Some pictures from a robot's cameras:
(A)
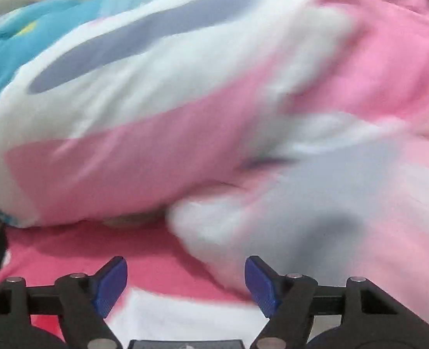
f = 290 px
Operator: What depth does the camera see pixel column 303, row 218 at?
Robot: About 177 mm.
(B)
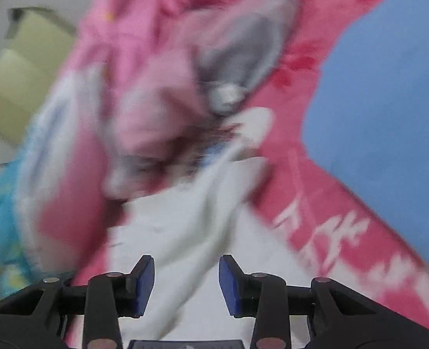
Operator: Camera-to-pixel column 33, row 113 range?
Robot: It's 1851 mm away.
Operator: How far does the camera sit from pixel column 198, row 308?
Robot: 240 mm, roughly.
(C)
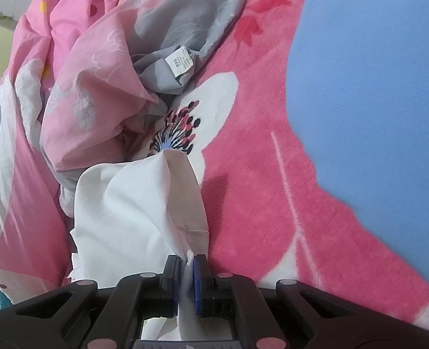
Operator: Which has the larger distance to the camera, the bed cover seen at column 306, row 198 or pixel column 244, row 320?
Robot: the bed cover seen at column 306, row 198
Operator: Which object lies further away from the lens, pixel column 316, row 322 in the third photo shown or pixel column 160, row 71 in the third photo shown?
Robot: Probably pixel column 160, row 71 in the third photo shown.
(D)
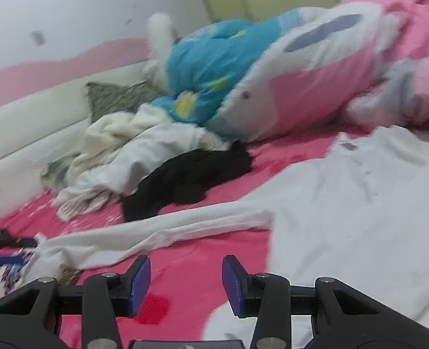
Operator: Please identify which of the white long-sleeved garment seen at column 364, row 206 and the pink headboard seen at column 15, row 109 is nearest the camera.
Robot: The white long-sleeved garment is closer to the camera.
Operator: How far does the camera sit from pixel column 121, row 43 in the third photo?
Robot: 303 mm.
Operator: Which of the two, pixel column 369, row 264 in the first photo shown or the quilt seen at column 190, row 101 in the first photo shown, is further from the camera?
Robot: The farther one is the quilt seen at column 190, row 101 in the first photo shown.
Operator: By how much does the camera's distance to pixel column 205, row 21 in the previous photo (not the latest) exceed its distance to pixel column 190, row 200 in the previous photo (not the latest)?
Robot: Depth difference is 160 mm.
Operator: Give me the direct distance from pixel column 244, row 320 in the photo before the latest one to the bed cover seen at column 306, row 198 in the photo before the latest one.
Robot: I get 65 mm.
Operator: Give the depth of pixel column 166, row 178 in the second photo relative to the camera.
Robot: 543 mm.
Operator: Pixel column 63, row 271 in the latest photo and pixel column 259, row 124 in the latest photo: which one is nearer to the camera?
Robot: Pretty sure it's pixel column 63, row 271 in the latest photo.
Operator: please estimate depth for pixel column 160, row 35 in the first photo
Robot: Roughly 231 mm from the viewpoint.
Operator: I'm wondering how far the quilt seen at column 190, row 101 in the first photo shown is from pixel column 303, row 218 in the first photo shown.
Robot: About 131 mm.
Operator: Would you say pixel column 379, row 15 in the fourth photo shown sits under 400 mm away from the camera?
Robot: no
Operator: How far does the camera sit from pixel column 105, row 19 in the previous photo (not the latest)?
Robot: About 322 mm.
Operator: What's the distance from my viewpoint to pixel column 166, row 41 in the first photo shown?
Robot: It's about 230 mm away.
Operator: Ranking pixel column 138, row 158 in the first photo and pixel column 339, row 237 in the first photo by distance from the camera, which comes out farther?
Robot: That would be pixel column 138, row 158 in the first photo.
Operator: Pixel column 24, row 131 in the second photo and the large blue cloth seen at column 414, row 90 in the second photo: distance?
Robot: I get 2405 mm.
